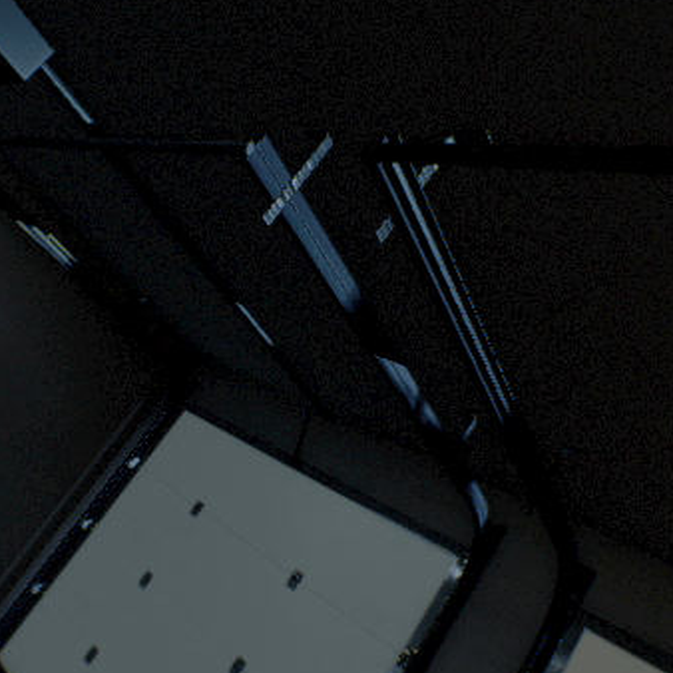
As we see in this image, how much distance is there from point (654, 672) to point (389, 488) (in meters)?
1.40

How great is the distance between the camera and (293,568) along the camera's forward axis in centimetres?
335

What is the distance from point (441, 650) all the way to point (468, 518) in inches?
24.8

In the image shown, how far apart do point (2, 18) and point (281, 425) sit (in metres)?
2.71

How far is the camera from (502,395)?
1.83 metres

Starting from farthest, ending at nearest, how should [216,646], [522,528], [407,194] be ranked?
[216,646] → [522,528] → [407,194]

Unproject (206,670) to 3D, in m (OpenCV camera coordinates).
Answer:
(-0.69, 1.75, 3.19)

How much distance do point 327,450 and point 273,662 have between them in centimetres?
120

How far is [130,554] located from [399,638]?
186 centimetres

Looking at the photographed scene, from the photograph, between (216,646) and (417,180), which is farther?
(216,646)

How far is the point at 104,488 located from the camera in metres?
4.26

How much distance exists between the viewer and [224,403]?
4.41 m

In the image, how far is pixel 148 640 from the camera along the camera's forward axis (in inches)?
135

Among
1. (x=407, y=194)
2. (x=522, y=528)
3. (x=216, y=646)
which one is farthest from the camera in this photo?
(x=216, y=646)

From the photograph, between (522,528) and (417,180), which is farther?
(522,528)

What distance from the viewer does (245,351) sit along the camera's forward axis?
3868mm

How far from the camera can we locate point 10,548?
4.08 meters

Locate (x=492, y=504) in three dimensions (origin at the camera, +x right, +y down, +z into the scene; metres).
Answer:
(0.74, 0.83, 3.17)

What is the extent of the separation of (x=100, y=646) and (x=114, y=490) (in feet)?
3.58

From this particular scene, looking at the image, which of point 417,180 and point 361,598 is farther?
point 361,598

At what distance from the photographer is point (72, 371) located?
4149 mm

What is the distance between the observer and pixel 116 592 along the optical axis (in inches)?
147

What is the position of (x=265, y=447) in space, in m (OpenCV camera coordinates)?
(-0.46, 0.71, 3.97)
